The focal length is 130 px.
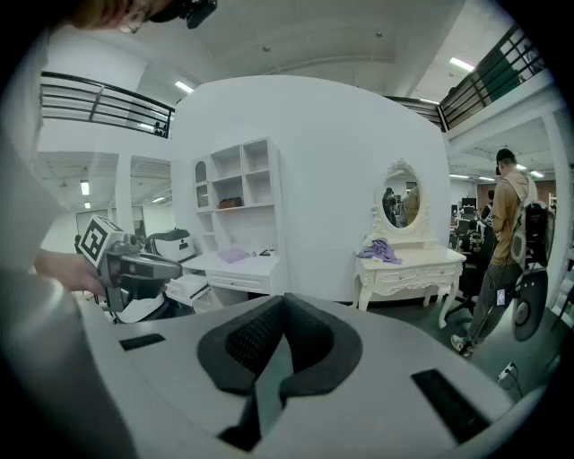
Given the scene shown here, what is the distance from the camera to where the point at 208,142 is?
1583 mm

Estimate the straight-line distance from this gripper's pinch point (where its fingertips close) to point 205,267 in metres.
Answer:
1.263

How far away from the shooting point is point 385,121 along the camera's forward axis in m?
0.983

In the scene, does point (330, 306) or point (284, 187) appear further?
point (284, 187)

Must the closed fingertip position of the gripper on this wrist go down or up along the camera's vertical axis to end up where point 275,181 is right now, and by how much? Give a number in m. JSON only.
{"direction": "up", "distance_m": 0.492}

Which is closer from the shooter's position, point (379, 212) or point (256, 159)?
point (379, 212)

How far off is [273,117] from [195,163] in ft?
3.412

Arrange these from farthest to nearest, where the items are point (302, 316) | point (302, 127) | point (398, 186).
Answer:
1. point (302, 127)
2. point (398, 186)
3. point (302, 316)

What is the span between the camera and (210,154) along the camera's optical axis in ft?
4.171

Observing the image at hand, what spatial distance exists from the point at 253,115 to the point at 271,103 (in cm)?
25.5

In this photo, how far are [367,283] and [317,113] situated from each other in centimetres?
167.7

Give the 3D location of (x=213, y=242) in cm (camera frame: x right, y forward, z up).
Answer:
(-86.3, 150.2, -18.8)

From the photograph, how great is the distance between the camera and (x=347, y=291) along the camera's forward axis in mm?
1387

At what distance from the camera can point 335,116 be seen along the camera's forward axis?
1.117 metres

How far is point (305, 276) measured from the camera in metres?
1.507

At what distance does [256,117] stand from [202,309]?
2.270 metres

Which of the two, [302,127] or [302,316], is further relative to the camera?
[302,127]

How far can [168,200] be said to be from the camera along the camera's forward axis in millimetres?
3469

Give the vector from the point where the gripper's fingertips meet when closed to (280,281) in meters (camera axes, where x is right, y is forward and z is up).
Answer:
(-0.041, 1.134, -0.475)

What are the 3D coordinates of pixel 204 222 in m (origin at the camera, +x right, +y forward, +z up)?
(-0.954, 1.472, 0.048)

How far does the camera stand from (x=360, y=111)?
1035mm

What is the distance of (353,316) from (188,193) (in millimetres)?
2420

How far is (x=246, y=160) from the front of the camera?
4.149ft

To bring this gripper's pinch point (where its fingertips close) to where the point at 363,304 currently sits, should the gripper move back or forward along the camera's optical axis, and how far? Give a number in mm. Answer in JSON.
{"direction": "forward", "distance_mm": 815}

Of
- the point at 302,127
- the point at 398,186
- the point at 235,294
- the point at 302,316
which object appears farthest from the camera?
the point at 235,294

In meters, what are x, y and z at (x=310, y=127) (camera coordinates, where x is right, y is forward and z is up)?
(0.265, 1.212, 1.031)

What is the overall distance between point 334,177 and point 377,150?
531mm
